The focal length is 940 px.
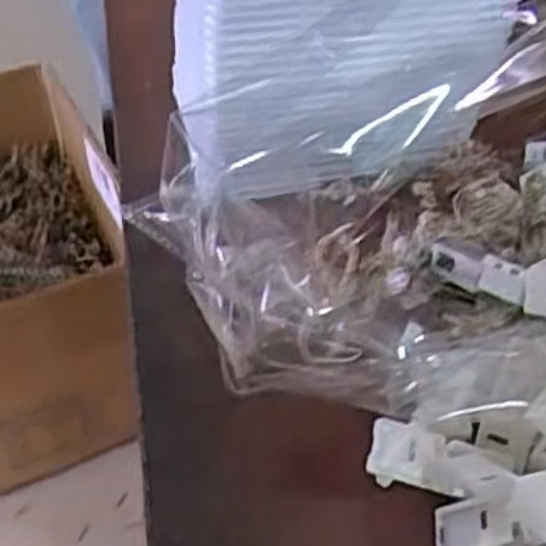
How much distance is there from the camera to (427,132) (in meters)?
0.421

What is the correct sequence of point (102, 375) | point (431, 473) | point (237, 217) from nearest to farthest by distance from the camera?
point (431, 473) < point (237, 217) < point (102, 375)

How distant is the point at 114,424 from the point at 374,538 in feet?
2.806

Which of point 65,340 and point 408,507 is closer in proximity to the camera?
point 408,507

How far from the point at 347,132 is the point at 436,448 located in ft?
0.501

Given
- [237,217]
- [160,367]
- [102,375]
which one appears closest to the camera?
[160,367]

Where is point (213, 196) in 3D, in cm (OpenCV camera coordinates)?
(-2.7, -3.4, 42.0)

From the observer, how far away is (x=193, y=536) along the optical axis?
332 mm

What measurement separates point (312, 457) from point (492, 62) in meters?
0.185

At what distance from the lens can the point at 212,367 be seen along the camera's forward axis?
14.78 inches

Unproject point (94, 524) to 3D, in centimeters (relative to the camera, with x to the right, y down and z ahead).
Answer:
(-21.2, 29.8, 110.2)

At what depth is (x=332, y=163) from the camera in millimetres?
422

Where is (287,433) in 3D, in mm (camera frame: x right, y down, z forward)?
(6, 61, 355)

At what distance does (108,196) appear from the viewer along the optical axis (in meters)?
1.155

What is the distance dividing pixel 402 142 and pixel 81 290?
0.585m

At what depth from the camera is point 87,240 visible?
1219 millimetres

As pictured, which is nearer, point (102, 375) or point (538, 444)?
point (538, 444)

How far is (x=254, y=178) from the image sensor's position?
1.374ft

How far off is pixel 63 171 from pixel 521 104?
2.917ft

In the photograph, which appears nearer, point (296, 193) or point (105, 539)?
point (296, 193)

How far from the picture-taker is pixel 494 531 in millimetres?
319

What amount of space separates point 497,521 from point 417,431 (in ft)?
0.132

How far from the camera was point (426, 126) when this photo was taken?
16.47 inches
